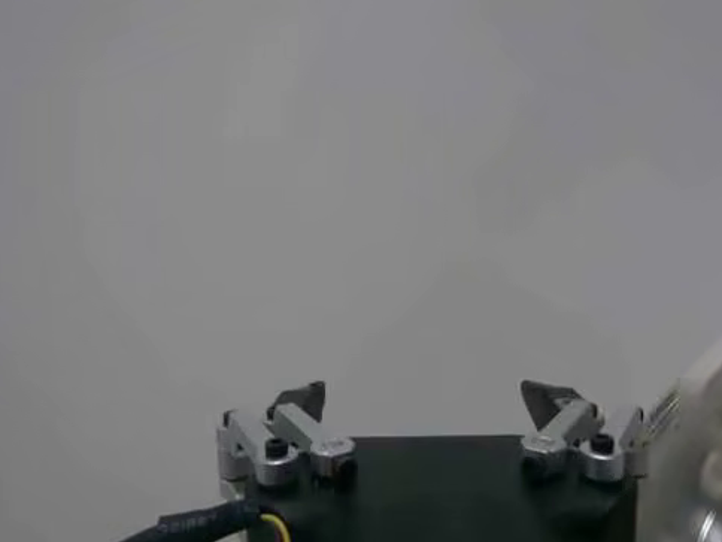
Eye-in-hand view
Question: how far away is point (x=707, y=332) from the camera in this shot
Answer in cm. Digits only.
Answer: 50.4

Question: From where this photo was taken, how far away is point (x=142, y=57) (cm)? Digits only.
Answer: 60.6

Question: What's the camera depth reading for point (x=364, y=429) (cm)? Digits only.
Answer: 56.0

Question: Depth reading at point (x=314, y=208) (cm)? Digits only.
Answer: 58.5

Question: Say whether point (x=58, y=266) is located less than 200 centimetres from the camera that shot this. Reply YES or NO.
Answer: YES

Question: I need to know: is point (x=73, y=312) nearer the camera than point (x=548, y=293) is? Reply YES or NO.
Answer: NO

Question: Measure point (x=73, y=312) to point (x=314, y=208), straight line. Answer in cm. Digits only.
Answer: 32.1

